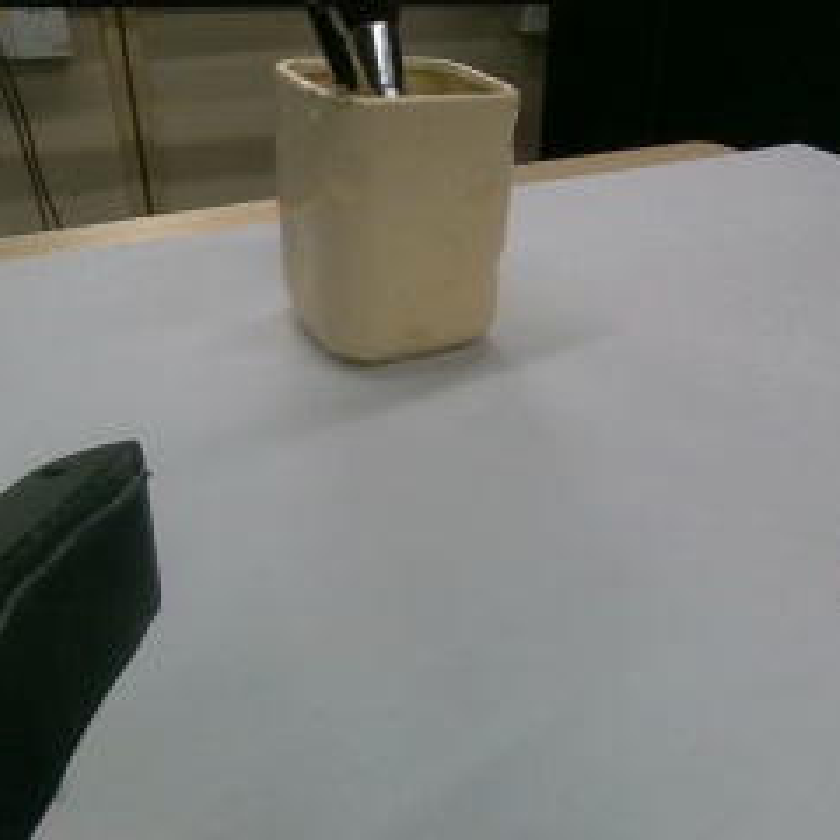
Would you say the cup is wider than 20 cm? Reply YES or NO. -> NO.
What's the z-distance of the cup from the camera? -> 27.2 cm.
